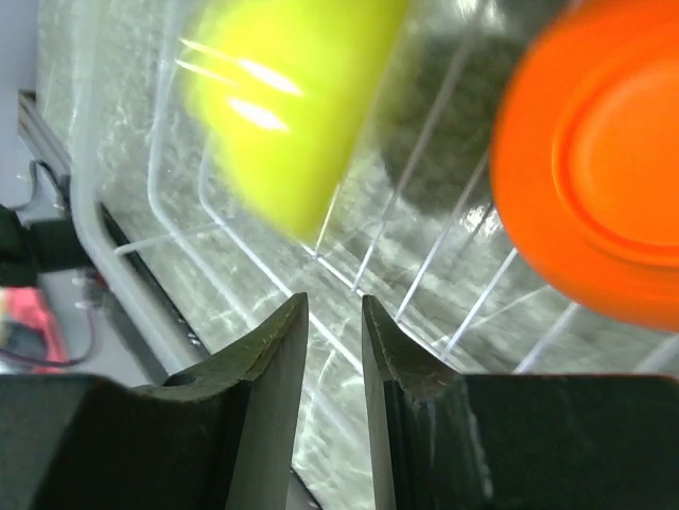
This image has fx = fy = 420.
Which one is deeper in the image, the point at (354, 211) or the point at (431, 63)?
the point at (354, 211)

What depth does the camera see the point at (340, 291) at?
0.265 metres

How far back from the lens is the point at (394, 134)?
0.221 metres

